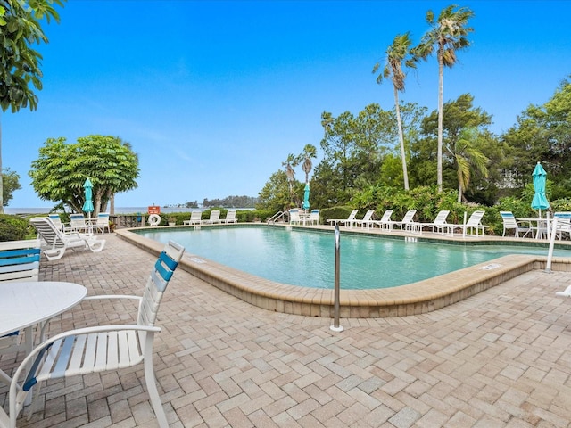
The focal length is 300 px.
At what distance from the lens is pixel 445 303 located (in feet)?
11.6

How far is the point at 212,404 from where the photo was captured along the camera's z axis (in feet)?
5.85

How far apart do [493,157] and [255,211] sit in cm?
1631

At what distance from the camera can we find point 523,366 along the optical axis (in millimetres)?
2184

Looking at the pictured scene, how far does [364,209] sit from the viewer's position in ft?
51.7

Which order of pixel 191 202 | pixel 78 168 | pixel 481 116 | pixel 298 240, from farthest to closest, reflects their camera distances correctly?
1. pixel 191 202
2. pixel 481 116
3. pixel 78 168
4. pixel 298 240

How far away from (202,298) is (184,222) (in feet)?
48.7

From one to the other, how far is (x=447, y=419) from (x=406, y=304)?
1641 mm

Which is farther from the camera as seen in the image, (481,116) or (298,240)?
(481,116)

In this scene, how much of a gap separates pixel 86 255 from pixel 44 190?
48.6ft

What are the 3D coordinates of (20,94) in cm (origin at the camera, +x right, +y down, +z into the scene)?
(-234, -106, 268)

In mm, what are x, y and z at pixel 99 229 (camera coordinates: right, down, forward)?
(-9123, 766, 14945)

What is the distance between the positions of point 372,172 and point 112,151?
19026mm

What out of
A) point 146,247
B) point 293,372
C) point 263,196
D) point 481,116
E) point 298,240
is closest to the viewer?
point 293,372

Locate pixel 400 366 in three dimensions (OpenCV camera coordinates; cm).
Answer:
(82, 109, 219)

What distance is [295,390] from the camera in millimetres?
1912

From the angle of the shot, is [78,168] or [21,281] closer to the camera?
[21,281]

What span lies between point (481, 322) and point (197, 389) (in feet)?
9.00

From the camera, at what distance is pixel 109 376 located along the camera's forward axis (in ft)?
6.84

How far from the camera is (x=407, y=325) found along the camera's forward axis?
2969 mm

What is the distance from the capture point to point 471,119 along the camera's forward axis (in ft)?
71.4

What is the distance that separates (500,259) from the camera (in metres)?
5.62

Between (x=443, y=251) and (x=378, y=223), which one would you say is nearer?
(x=443, y=251)
